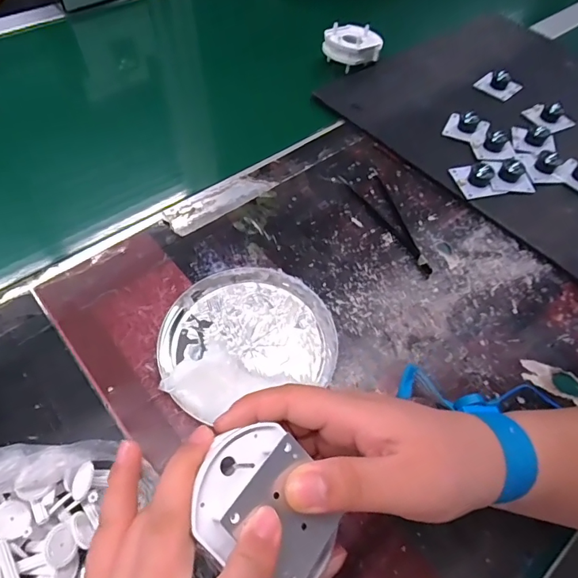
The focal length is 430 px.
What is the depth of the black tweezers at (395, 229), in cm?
40.4
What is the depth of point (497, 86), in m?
0.513
